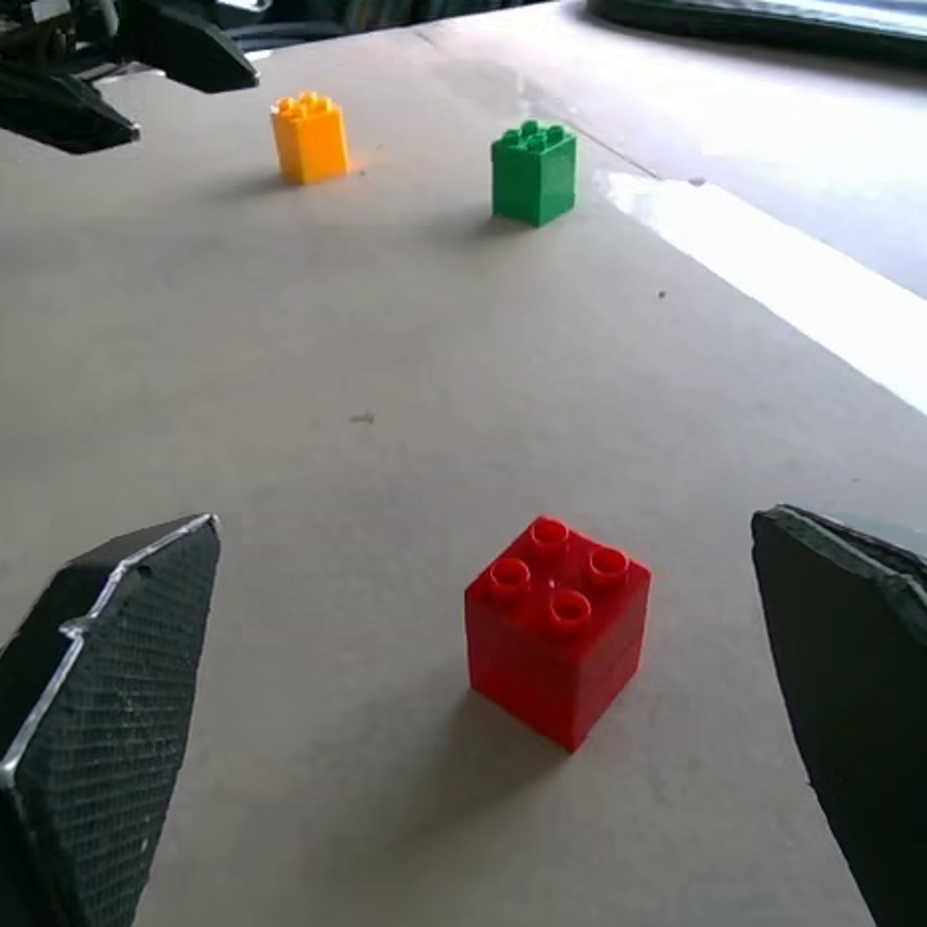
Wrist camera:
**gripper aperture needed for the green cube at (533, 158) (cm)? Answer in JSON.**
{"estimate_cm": 3.9}

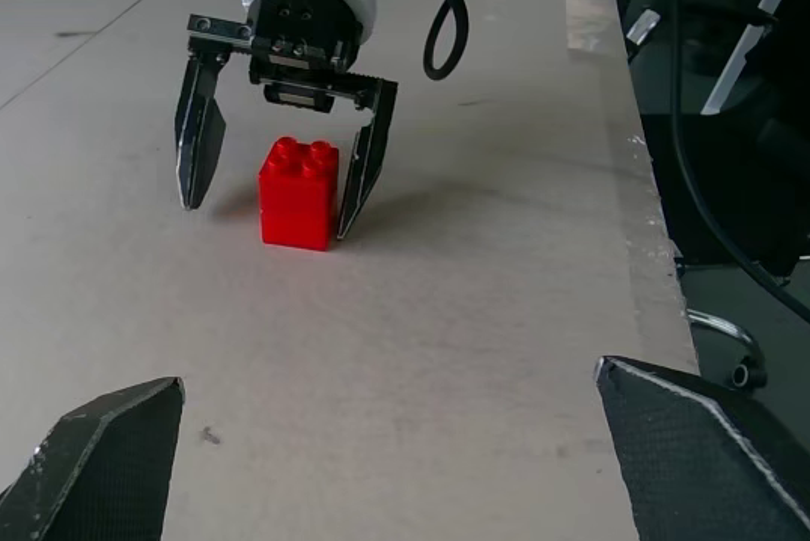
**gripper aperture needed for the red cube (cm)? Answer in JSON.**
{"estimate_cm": 3.3}

